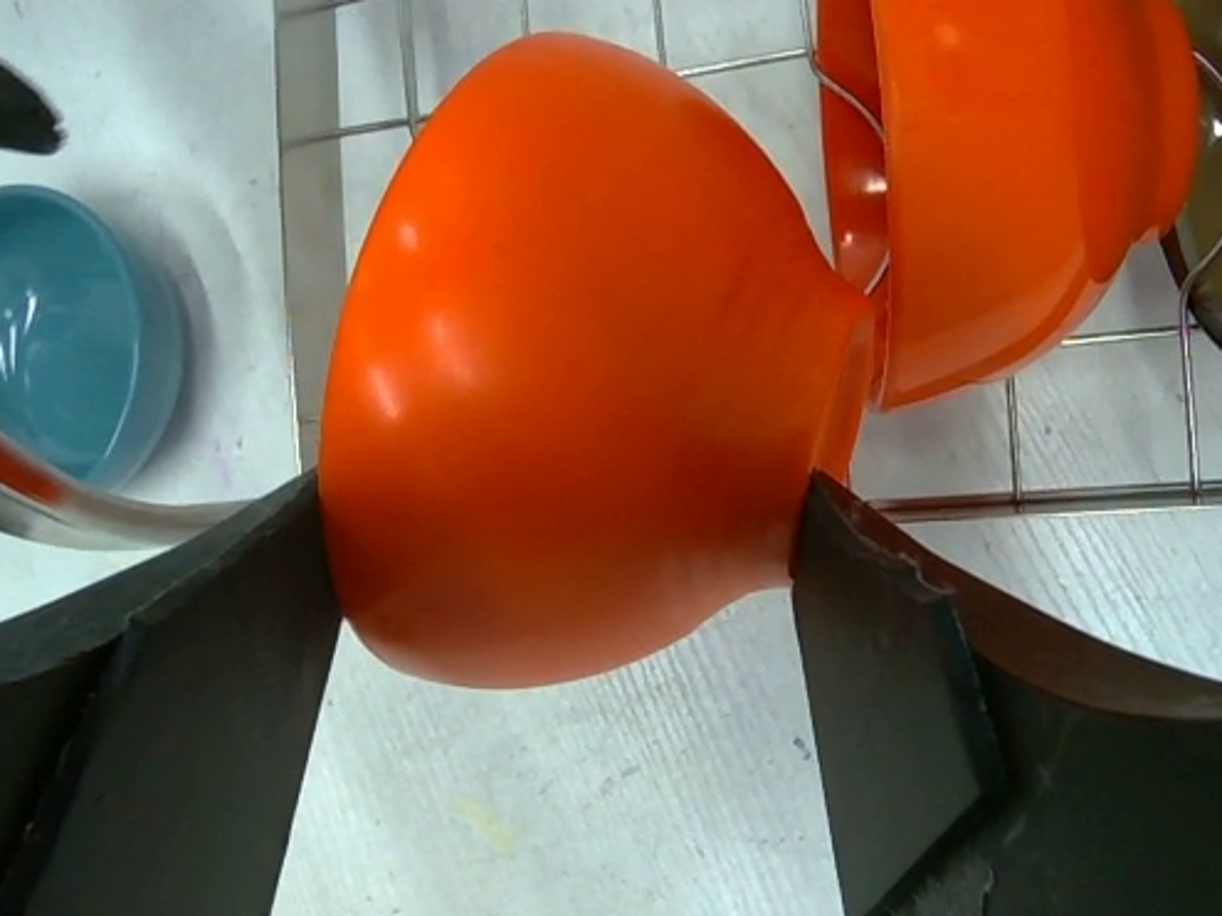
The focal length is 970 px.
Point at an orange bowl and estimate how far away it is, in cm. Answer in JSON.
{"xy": [601, 366], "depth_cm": 12.2}
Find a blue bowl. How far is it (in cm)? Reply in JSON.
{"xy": [25, 309], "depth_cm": 36.6}
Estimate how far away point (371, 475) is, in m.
0.121
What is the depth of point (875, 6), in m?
0.151
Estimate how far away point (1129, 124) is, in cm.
16.2
